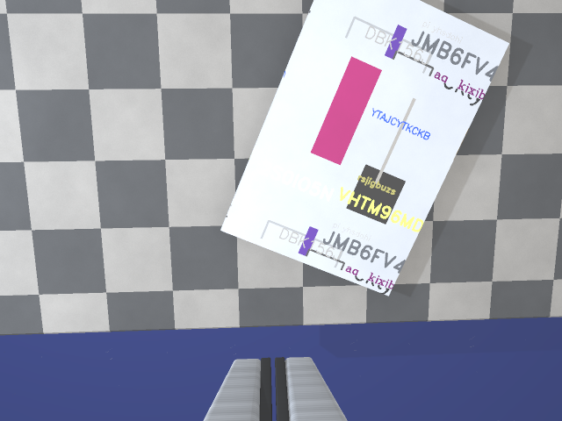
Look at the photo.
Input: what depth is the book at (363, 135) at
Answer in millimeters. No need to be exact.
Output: Looks like 402 mm.
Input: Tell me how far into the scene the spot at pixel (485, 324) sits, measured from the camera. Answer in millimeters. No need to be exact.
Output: 1398 mm.
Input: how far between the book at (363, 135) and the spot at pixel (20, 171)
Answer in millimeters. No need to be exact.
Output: Close to 296 mm.
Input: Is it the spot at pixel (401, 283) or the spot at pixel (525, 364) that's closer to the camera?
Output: The spot at pixel (401, 283), I think.
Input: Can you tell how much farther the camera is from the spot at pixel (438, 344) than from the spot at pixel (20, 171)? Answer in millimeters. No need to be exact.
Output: Approximately 997 mm.
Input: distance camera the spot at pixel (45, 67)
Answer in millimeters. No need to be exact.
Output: Somewhere near 390 mm.
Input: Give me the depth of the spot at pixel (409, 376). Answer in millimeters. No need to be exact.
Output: It's about 1417 mm away.
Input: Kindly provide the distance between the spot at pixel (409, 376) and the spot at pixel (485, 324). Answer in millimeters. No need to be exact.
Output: Somewhere around 274 mm.
